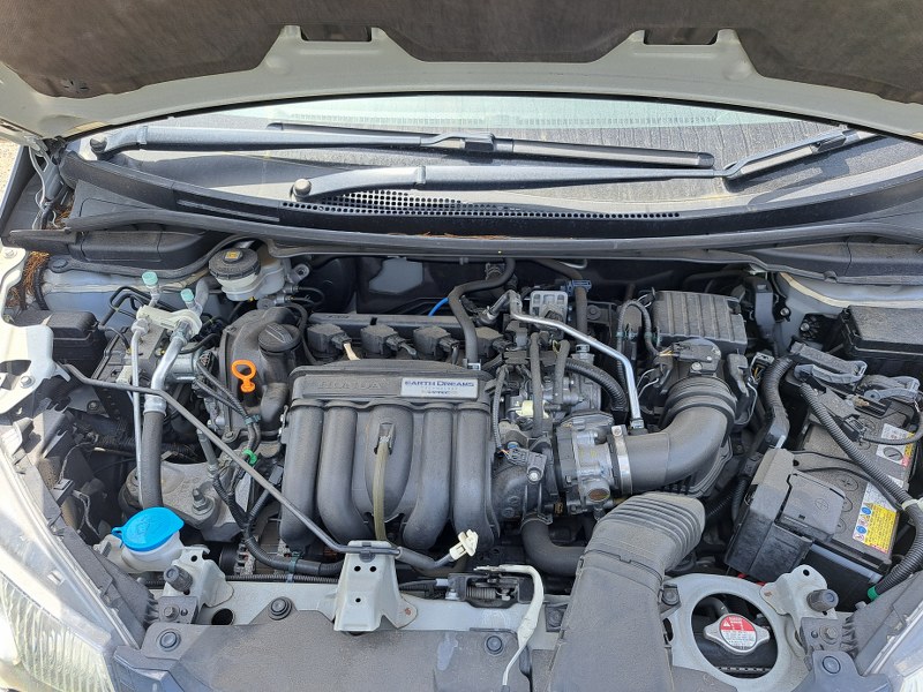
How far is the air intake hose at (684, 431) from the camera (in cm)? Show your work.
Endpoints: (728, 387), (631, 491)
True size: about 19.2 cm
Size in the image = sqrt((728 - 631)^2 + (491 - 387)^2) = 142 px
Focal length: about 640 px
Depth = focal length * true size / size in the image = 640 * 19.2 / 142 = 86.5 cm
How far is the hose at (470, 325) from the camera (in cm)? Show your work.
Endpoints: (509, 258), (467, 365)
True size: about 17.4 cm
Size in the image = sqrt((509 - 467)^2 + (365 - 258)^2) = 115 px
Depth = focal length * true size / size in the image = 640 * 17.4 / 115 = 96.8 cm
